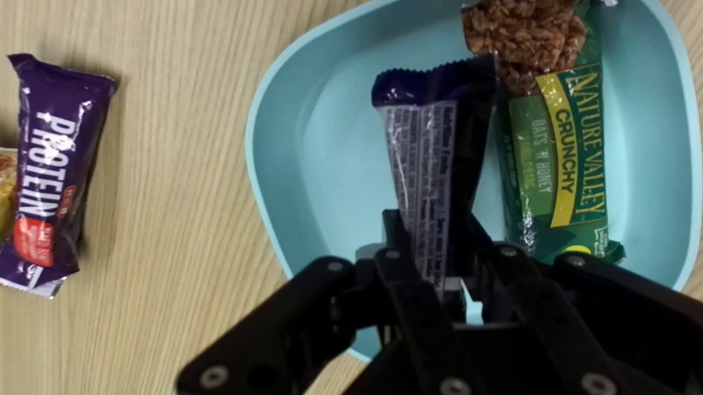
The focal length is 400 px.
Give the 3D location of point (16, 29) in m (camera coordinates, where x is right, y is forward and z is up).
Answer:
(-0.185, 0.219, 0.089)

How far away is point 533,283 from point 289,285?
0.063 m

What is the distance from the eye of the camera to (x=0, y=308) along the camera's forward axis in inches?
11.85

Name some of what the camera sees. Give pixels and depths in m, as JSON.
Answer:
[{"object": "rounded light-blue plastic tray", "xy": [341, 165], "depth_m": 0.215}]

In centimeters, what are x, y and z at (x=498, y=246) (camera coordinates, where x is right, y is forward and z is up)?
(4.7, 13.1, -1.8)

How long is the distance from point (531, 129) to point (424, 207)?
6.4cm

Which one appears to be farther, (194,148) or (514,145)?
(194,148)

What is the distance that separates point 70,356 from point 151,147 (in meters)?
0.198

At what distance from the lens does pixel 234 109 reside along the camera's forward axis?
0.215 meters

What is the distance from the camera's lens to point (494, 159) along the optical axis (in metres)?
0.201

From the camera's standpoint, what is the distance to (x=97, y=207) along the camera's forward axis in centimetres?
25.3

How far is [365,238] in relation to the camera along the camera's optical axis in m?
0.228

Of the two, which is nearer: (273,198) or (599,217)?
(599,217)

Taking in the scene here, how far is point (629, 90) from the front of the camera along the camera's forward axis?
17.2cm

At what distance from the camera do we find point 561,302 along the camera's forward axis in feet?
0.305

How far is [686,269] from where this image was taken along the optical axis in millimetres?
164

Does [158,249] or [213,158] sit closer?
[213,158]

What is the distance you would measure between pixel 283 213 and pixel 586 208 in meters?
0.142
